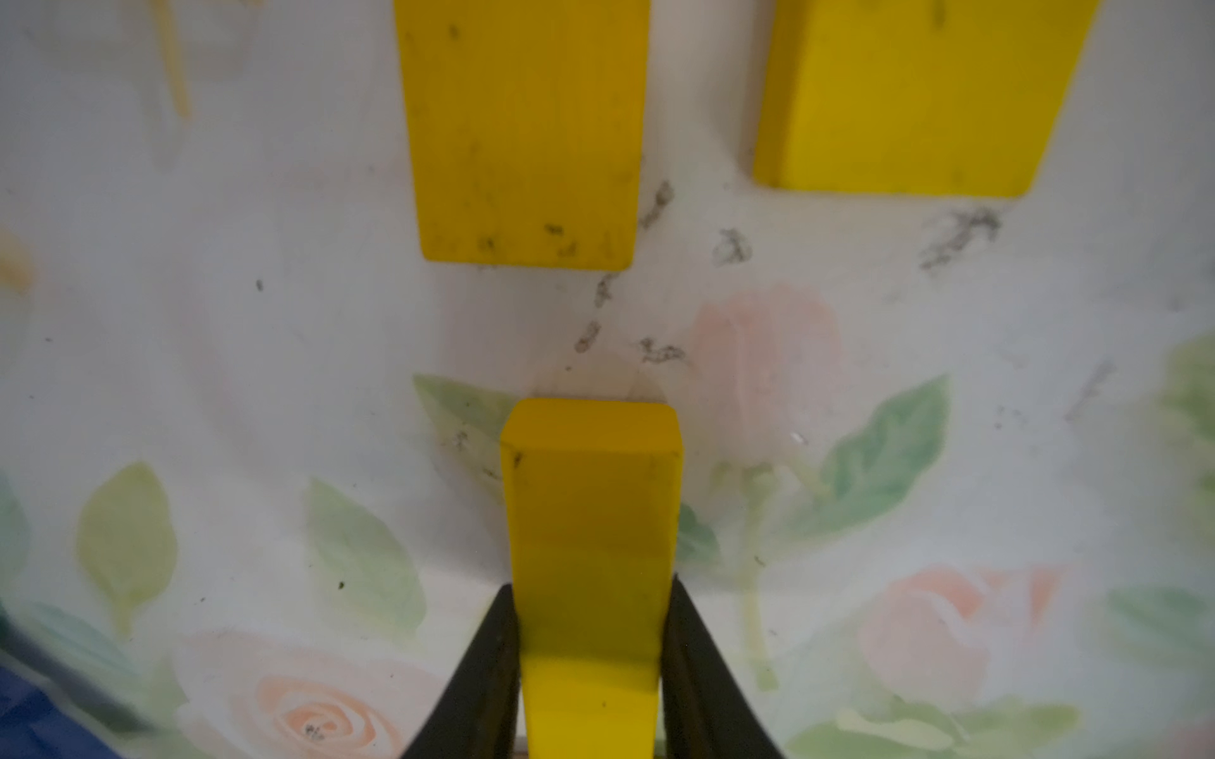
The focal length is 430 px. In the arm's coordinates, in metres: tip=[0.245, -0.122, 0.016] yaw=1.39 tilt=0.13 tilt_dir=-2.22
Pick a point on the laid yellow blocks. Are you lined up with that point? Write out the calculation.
Laid yellow blocks: pixel (526, 131)
Where the gripper would land: (594, 607)
Gap right in the picture ≈ -0.007 m
Gap up in the picture ≈ 0.088 m
Picture right, in the arm's axes = (cos(yaw), sin(yaw)) = (cos(1.39), sin(1.39)) = (0.180, 0.984)
Picture up, in the arm's axes = (-sin(yaw), cos(yaw)) = (-0.984, 0.180)
Move = gap right * picture right + gap up * picture up = -0.007 * (0.180, 0.984) + 0.088 * (-0.984, 0.180) = (-0.088, 0.009) m
Target = tip + move = (0.245, -0.122) + (-0.088, 0.009) = (0.157, -0.113) m
Distance to move = sqrt((-0.088)^2 + 0.009^2) = 0.088 m
Lined up (within 0.02 m)? 0.088 >= 0.02, so no
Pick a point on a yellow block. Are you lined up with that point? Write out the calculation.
Yellow block: pixel (592, 487)
Where the gripper would land: (594, 607)
Gap right in the picture ≈ 0.001 m
Gap up in the picture ≈ 0.040 m
Picture right, in the arm's axes = (cos(yaw), sin(yaw)) = (cos(1.39), sin(1.39)) = (0.180, 0.984)
Picture up, in the arm's axes = (-sin(yaw), cos(yaw)) = (-0.984, 0.180)
Move = gap right * picture right + gap up * picture up = 0.001 * (0.180, 0.984) + 0.040 * (-0.984, 0.180) = (-0.039, 0.008) m
Target = tip + move = (0.245, -0.122) + (-0.039, 0.008) = (0.206, -0.114) m
Distance to move = sqrt((-0.039)^2 + 0.008^2) = 0.040 m
Lined up (within 0.02 m)? 0.040 >= 0.02, so no
